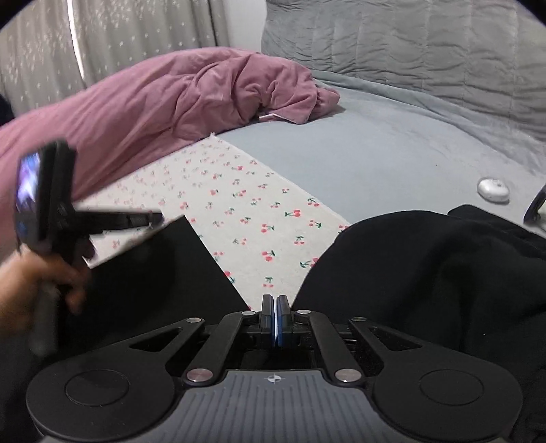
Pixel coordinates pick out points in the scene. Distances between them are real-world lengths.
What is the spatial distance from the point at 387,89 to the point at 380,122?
0.802 feet

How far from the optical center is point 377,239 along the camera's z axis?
0.17 meters

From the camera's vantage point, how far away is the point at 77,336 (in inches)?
6.94

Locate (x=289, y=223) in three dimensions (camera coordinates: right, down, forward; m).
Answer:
(0.014, -0.015, 0.268)

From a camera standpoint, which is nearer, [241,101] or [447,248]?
[447,248]

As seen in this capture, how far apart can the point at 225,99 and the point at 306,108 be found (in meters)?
0.18

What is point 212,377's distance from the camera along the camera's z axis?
0.175 feet

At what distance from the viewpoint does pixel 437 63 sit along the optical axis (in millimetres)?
456

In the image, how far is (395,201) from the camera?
28.2 cm

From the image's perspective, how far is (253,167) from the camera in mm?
371

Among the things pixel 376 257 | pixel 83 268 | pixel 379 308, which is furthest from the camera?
pixel 83 268

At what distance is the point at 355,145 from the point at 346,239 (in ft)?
0.96

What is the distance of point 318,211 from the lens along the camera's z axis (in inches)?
10.92

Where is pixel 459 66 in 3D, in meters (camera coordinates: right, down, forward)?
(0.472, -0.441, 0.404)

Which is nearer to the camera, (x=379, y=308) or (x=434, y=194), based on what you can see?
(x=379, y=308)

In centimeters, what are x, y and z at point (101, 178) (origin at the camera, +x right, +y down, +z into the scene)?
(-37.3, -12.5, 43.1)

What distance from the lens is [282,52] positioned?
1.01 metres

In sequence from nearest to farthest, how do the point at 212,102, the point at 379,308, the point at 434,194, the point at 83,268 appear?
the point at 379,308 → the point at 83,268 → the point at 434,194 → the point at 212,102

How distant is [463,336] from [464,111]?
0.63 meters

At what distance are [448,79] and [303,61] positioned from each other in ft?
2.24

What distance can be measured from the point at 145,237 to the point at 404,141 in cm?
46.9

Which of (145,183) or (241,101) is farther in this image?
(241,101)

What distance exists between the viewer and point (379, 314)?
132 mm
